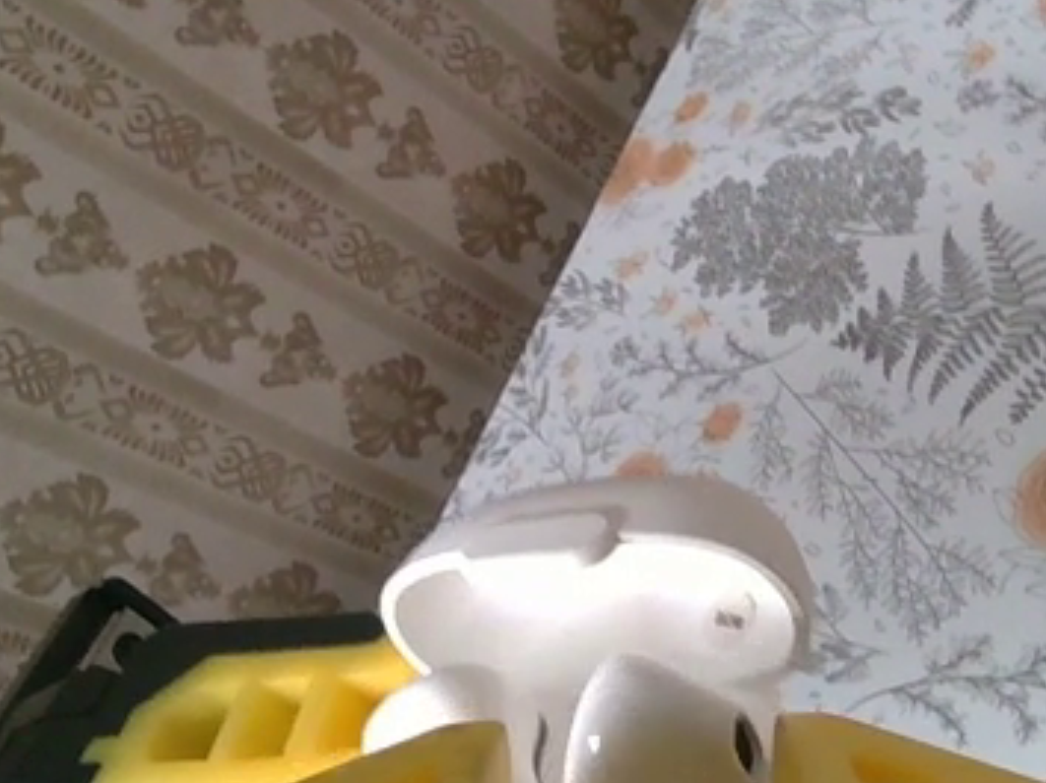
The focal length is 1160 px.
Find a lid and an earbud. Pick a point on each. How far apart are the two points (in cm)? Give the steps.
Lid: pixel (545, 583), depth ≈ 10.8 cm
Earbud: pixel (663, 749), depth ≈ 9.7 cm
Offset across the image ≈ 1.6 cm
Depth offset = 10.8 - 9.7 = 1.1 cm
Distance = √(offset across the image² + depth offset²) = √(1.6² + 1.1²) = 1.9 cm
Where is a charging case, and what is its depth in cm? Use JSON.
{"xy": [675, 571], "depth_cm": 10.4}
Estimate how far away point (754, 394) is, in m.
0.533
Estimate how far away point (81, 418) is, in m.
0.609
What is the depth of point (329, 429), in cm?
69.6
